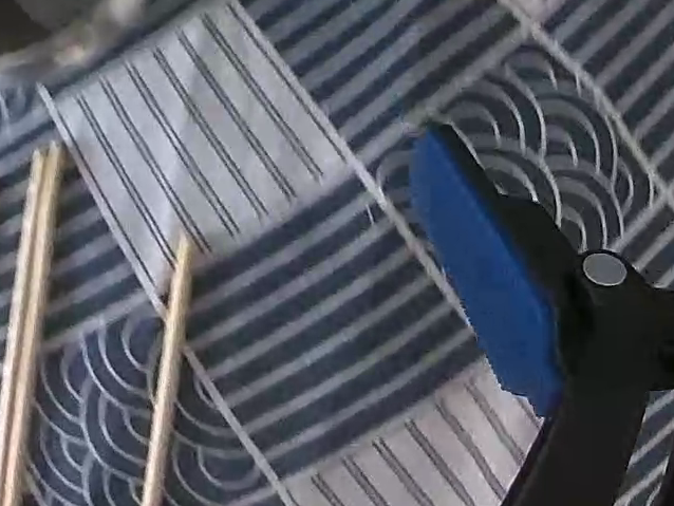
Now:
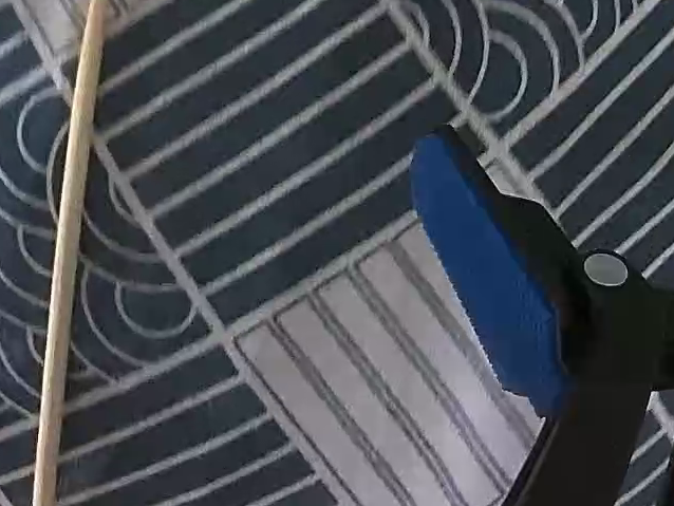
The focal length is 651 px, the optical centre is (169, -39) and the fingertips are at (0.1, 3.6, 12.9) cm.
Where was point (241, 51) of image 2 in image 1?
[299, 283]
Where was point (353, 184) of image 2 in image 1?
[380, 380]
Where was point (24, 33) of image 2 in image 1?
[128, 264]
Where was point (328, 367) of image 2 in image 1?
out of view
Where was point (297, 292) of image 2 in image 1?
[335, 456]
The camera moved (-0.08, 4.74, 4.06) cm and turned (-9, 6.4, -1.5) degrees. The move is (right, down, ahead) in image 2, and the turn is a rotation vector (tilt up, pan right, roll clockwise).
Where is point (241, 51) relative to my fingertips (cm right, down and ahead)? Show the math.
Match in image 1: (299, 283)
Lens distortion: too large to triangulate
Depth by eye ≈ 14.9 cm
Right of the camera = (x - centre x) * depth / focal length = (241 - 169) * 14.9 / 651 = 1.6 cm
Down from the camera = (y - centre y) * depth / focal length = (51 - (-39)) * 14.9 / 651 = 2.1 cm
From the fingertips = (right, down, depth) - fingertips = (1.6, 2.1, 14.9) - (0.1, 3.6, 12.9) = (1.5, -1.5, 2.0) cm
If I closed now, would that point be between the fingertips? no
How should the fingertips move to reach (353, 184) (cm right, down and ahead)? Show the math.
Match in image 1: (380, 380)
Lens distortion: too large to triangulate
Depth by eye ≈ 13.4 cm
Right of the camera ≈ 4.1 cm
Down from the camera ≈ 4.9 cm
From the fingertips = (right, down, depth) - fingertips = (4.1, 4.9, 13.4) - (0.1, 3.6, 12.9) = (4.0, 1.3, 0.5) cm
If I closed now, would that point be between the fingertips? maybe
